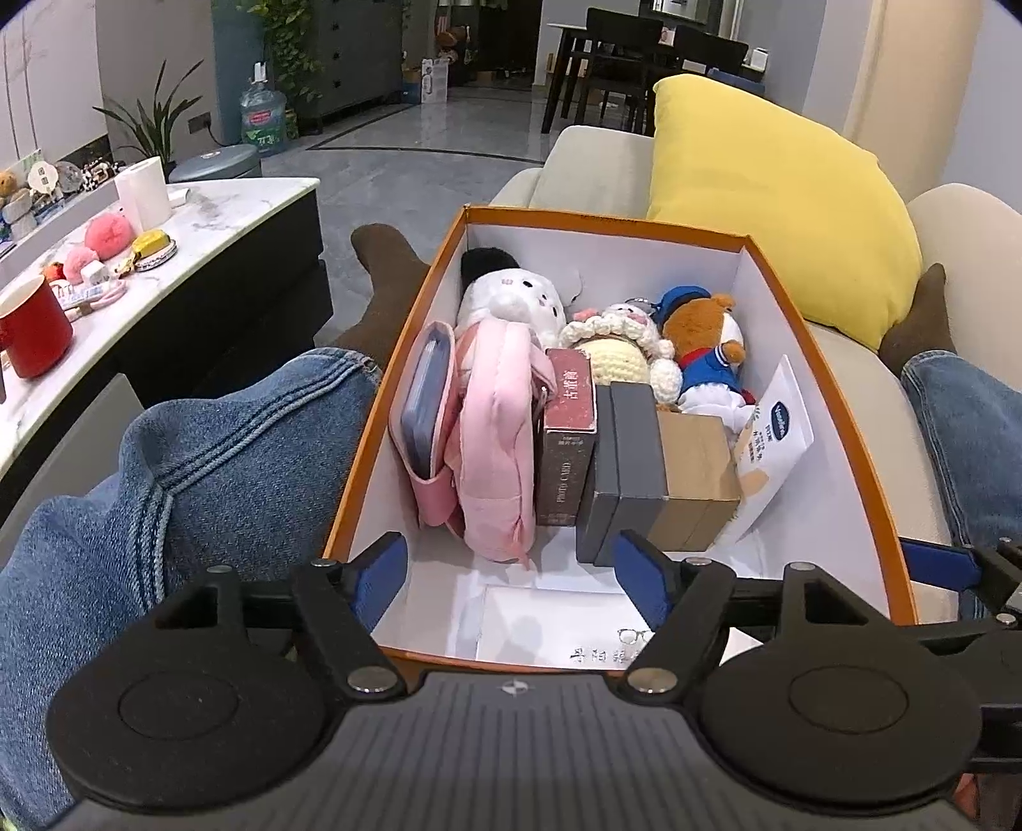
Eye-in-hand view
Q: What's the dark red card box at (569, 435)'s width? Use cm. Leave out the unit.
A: 2.5
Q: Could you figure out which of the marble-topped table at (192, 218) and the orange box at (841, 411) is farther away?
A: marble-topped table
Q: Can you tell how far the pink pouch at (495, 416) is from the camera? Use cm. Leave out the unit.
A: 18.9
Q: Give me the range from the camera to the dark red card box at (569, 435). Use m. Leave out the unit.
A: 0.210
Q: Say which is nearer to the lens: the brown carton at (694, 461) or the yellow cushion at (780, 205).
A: brown carton
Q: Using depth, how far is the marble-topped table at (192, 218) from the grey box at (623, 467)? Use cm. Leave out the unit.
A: 75.6
